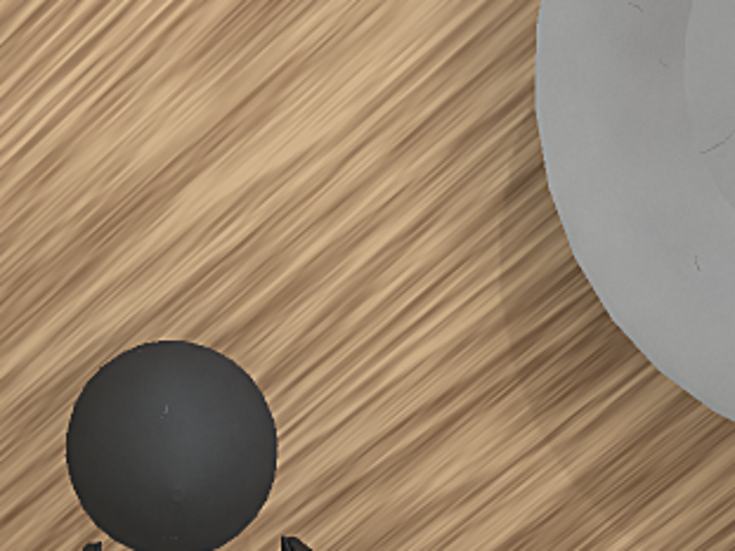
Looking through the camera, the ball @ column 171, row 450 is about 18.1 cm away.
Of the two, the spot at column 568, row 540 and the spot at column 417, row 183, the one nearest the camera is the spot at column 417, row 183.
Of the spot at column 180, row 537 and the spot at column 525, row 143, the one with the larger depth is the spot at column 525, row 143.
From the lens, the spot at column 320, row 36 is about 22.7 cm away.
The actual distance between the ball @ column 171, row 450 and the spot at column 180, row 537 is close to 2.3 cm.
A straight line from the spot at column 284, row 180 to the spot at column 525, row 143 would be 7.0 cm long.
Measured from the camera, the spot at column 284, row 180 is 23.2 cm away.
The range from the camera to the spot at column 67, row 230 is 21.6 cm.
